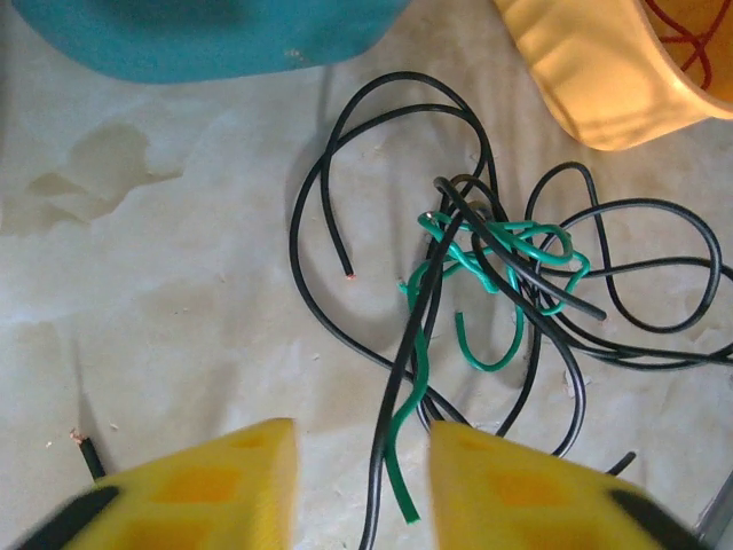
Relative to the camera, the surface at (129,289) sits at a depth of 15 cm.
Relative to the camera, the short black stub at (89,456) sits at a depth of 13 cm.
Relative to the camera, the surface at (698,480) sits at a depth of 23 cm.
Relative to the camera, the surface at (71,165) sits at a depth of 15 cm.
Relative to the camera, the surface at (285,71) sits at a depth of 18 cm.
